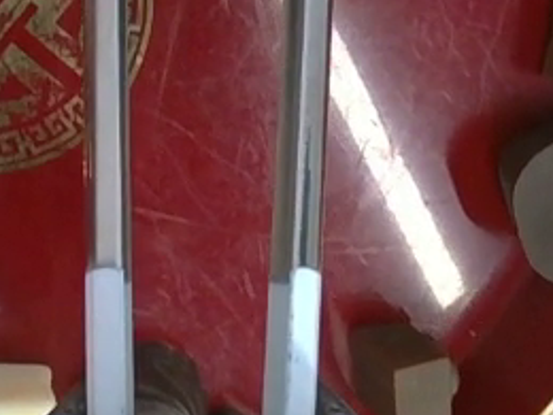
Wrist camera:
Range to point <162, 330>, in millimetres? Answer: 205 mm.
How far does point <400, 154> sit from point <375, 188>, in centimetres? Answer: That's roughly 1 cm.
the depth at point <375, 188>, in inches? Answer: Around 8 in.
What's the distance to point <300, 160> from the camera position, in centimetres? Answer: 11 cm, roughly.
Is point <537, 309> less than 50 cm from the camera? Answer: yes
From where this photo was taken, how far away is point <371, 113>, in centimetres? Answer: Somewhere near 20 cm.
